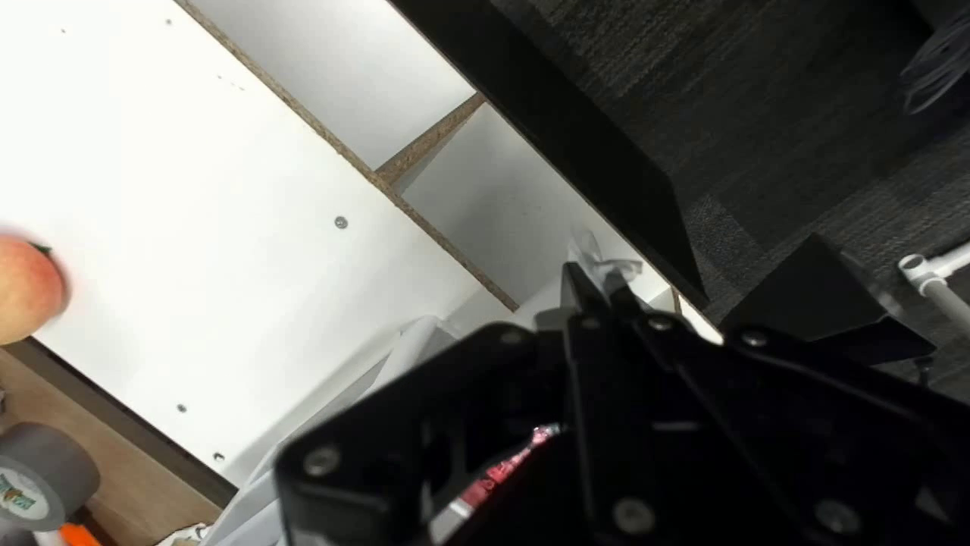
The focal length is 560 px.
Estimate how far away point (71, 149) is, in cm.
33.9
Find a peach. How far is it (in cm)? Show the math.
Position in the image: (32, 283)
Edge pixels: (32, 245), (32, 333)
Size in the image = 333 - 245 = 88 px
True size ≈ 5.9 cm
Depth = focal length · true size / size in the image = 560 · 5.9 / 88 = 37.5 cm
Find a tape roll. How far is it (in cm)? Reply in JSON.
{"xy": [48, 471], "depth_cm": 58.5}
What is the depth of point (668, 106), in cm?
100.3
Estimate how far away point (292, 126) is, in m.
0.304
